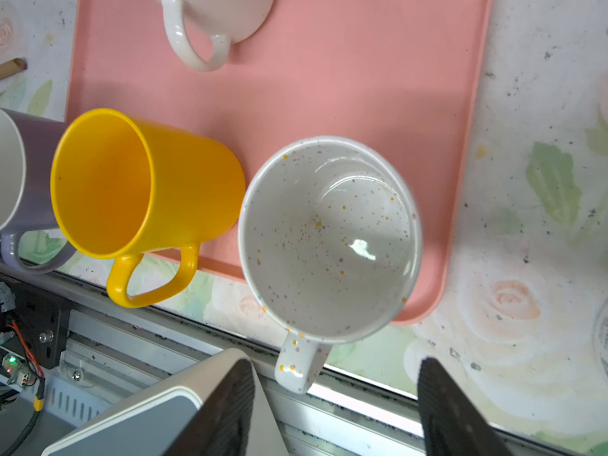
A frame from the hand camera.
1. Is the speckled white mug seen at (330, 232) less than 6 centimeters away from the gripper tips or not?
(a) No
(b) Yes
a
